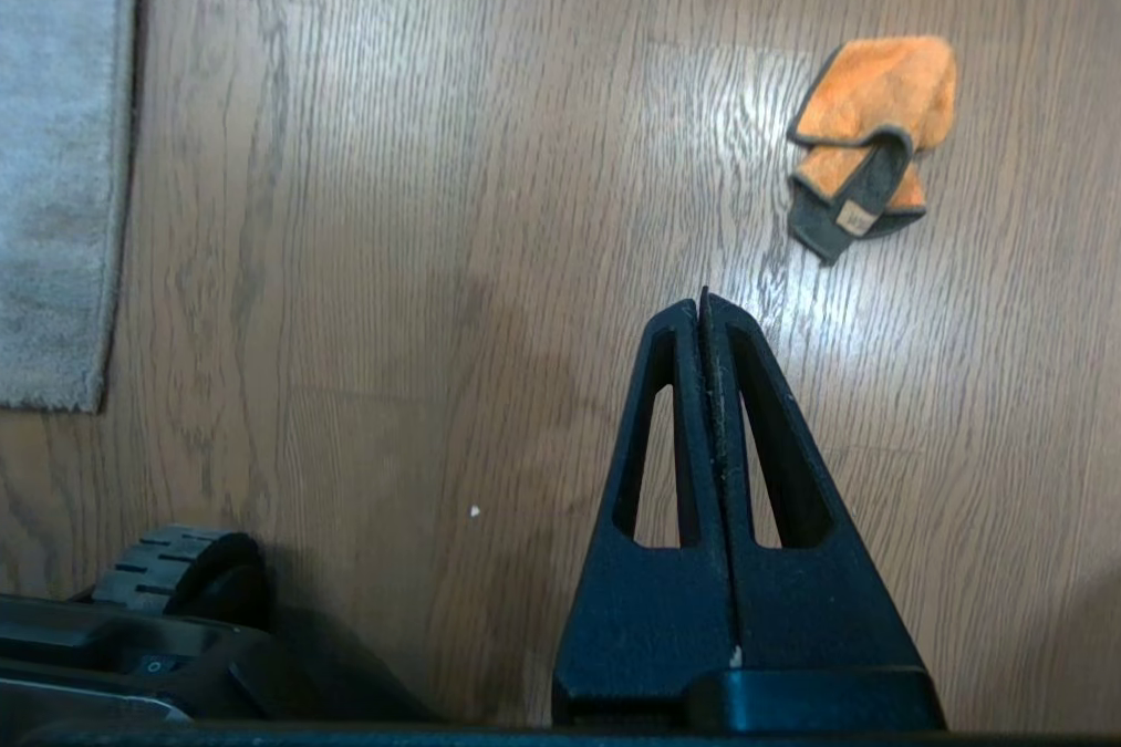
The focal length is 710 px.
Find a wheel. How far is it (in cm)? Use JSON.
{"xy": [189, 573], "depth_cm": 47.1}
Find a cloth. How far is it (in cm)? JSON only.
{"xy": [878, 106], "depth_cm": 52.3}
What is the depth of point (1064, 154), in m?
0.557
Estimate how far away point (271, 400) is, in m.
0.571
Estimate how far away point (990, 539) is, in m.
0.552
